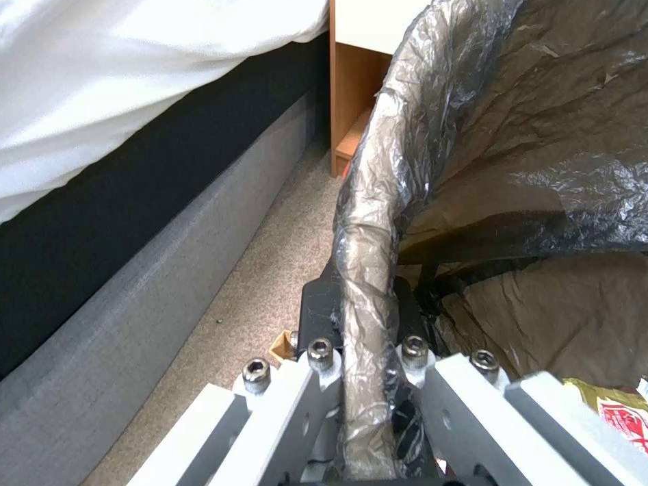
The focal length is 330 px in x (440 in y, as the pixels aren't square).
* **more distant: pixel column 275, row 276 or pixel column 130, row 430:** pixel column 275, row 276
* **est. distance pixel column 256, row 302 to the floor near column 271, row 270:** 7.4 cm
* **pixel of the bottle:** not in view
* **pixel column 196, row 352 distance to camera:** 63.4 cm
